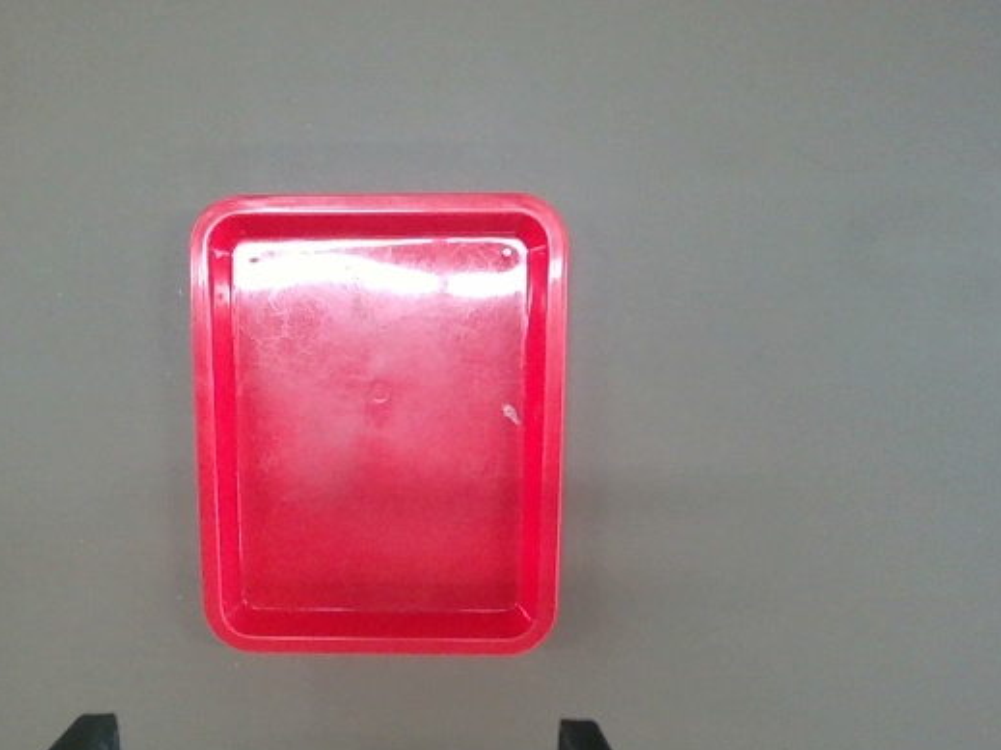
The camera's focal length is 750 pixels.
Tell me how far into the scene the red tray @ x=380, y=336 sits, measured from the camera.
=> 554 millimeters.
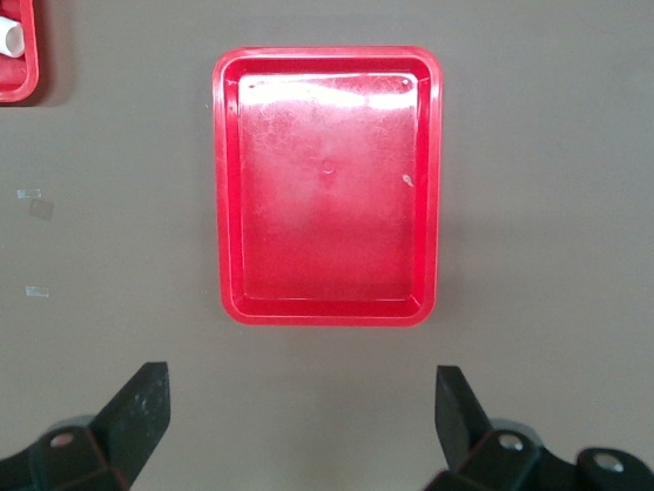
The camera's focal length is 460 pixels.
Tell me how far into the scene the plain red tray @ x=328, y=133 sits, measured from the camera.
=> 555 millimeters.
